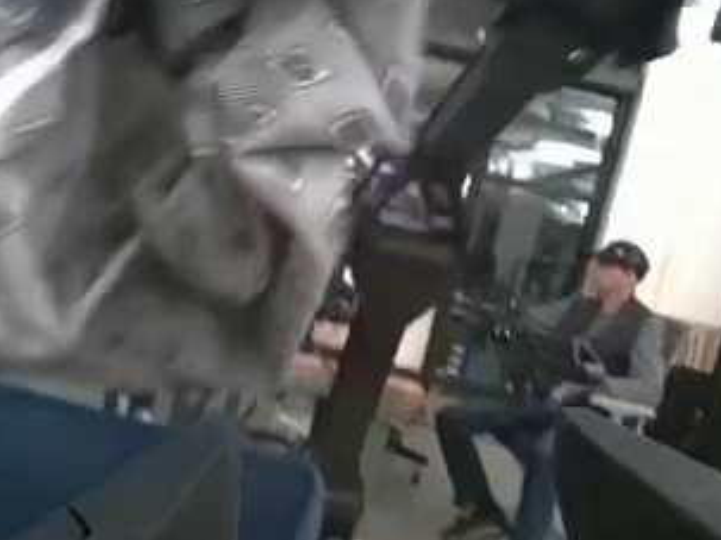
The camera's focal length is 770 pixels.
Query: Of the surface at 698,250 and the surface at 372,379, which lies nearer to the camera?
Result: The surface at 372,379
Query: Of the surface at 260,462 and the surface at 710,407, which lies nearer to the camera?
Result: The surface at 260,462
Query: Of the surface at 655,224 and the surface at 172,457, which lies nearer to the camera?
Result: The surface at 172,457
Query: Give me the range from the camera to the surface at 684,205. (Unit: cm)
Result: Approximately 446.1cm
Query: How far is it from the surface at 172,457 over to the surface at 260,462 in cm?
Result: Approximately 37.0cm
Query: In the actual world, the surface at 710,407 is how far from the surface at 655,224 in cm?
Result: Approximately 402.3cm
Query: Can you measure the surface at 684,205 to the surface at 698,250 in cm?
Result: Approximately 27.0cm
